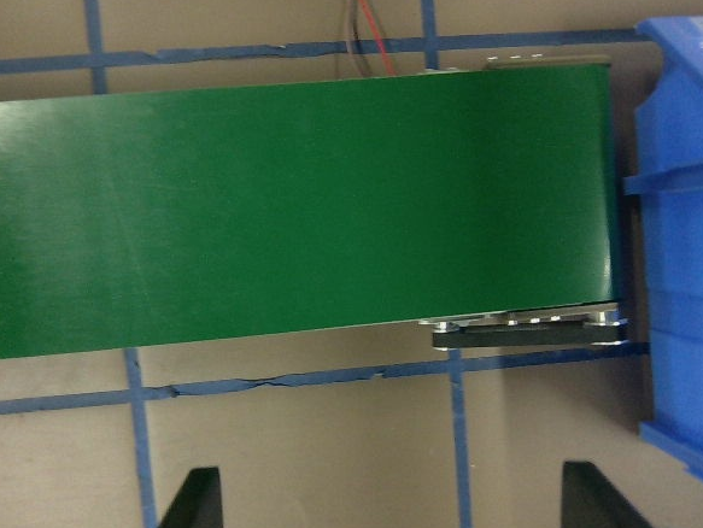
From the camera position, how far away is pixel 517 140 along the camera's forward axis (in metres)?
0.350

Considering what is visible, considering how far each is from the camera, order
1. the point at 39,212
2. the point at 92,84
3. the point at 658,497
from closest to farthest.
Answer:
the point at 39,212 < the point at 92,84 < the point at 658,497

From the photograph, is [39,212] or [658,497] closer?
[39,212]

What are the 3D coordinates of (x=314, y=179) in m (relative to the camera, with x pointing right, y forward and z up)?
(-0.023, 0.341, 0.052)

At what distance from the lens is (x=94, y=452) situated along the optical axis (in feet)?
1.347

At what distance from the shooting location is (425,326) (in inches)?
16.77

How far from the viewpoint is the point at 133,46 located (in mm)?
395

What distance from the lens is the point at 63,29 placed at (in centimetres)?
39.0

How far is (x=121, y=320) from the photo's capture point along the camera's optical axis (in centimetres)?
33.5

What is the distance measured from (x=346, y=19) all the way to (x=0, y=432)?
39.1 cm

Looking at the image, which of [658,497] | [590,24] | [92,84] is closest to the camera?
[92,84]

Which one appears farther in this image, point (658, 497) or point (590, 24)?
point (658, 497)

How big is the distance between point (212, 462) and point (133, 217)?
0.198 m

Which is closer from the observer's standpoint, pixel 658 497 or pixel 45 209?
pixel 45 209

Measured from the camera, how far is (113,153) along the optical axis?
0.331m

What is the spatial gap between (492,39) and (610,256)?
0.181 metres

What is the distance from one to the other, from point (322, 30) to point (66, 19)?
178mm

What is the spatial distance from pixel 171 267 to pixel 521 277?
0.215 m

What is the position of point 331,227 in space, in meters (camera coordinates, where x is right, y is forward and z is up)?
(-0.013, 0.343, 0.022)

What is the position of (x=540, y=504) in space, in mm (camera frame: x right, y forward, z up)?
(150, 443, -191)

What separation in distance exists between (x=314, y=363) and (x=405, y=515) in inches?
5.54

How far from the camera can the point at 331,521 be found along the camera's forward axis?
1.408ft

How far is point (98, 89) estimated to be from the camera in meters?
0.394
